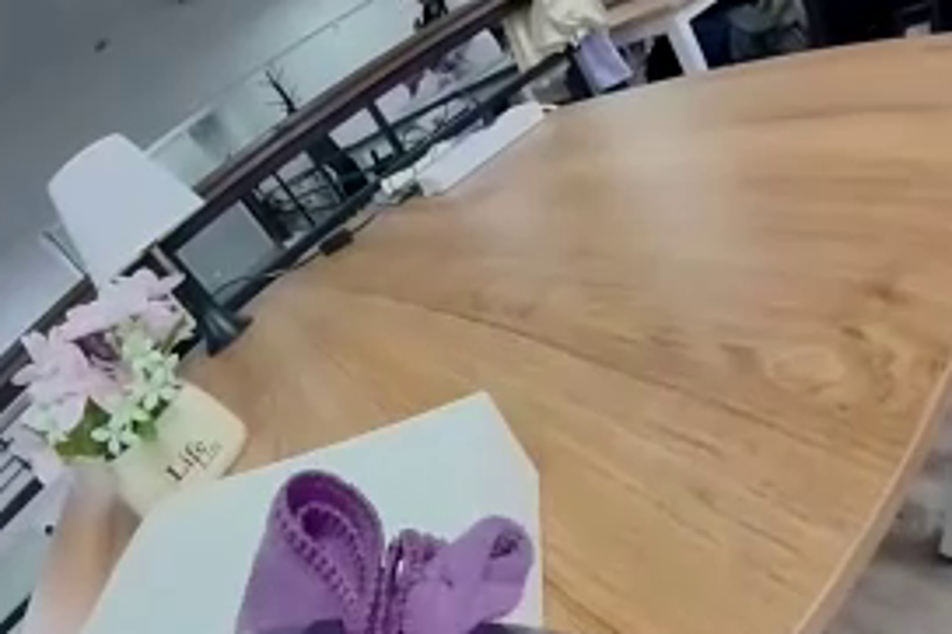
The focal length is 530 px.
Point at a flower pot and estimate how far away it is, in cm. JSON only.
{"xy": [194, 446], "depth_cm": 43.8}
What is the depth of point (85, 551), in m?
0.519
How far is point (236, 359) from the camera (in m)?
0.734
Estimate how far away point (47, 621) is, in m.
0.445
